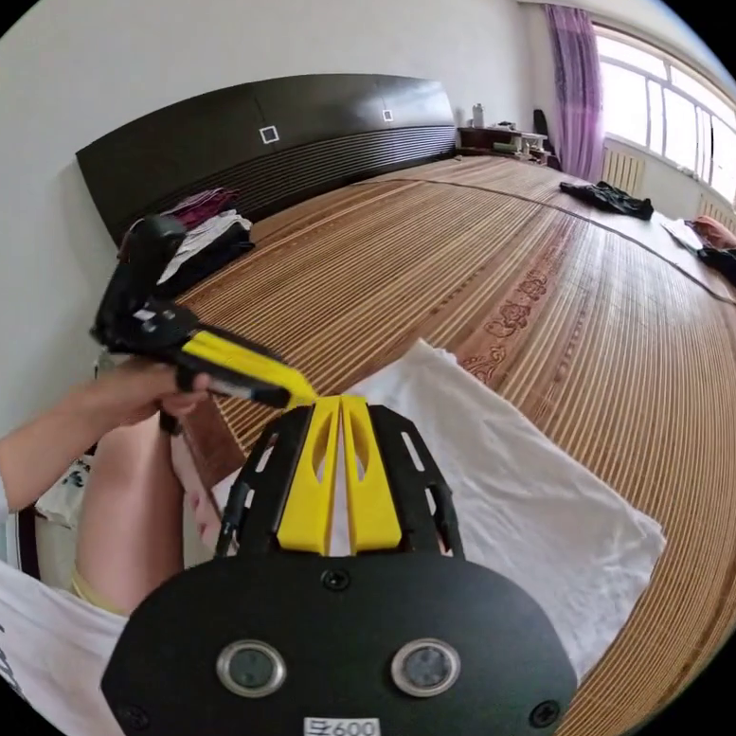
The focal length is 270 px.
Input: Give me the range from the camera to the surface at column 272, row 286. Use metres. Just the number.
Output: 0.588
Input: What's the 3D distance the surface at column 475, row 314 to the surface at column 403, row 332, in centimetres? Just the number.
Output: 13.3
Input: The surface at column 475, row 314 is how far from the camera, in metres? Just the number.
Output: 0.445
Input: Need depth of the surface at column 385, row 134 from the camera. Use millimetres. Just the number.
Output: 1389
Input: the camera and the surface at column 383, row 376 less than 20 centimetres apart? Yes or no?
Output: No
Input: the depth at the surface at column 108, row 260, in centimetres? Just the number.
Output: 81.8
